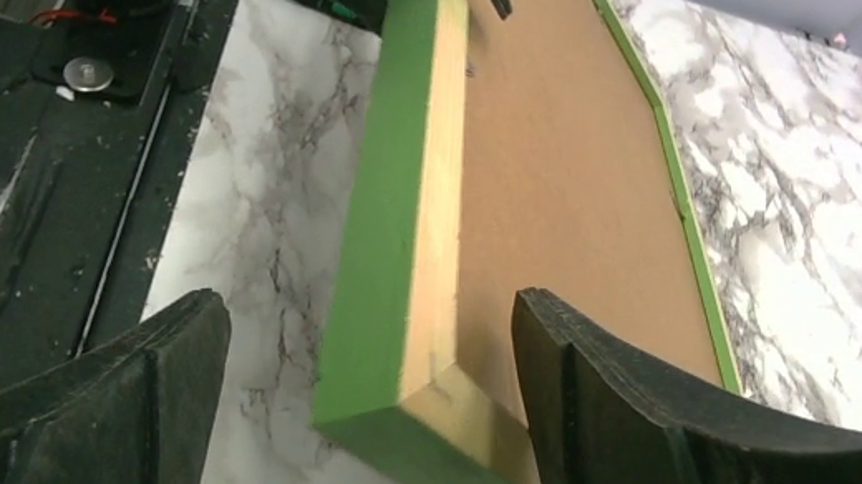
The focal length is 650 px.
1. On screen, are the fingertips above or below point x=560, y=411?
Above
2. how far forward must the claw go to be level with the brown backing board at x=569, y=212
0.080 metres
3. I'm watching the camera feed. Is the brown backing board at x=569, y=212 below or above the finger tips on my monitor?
Above
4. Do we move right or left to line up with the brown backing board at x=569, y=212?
Right
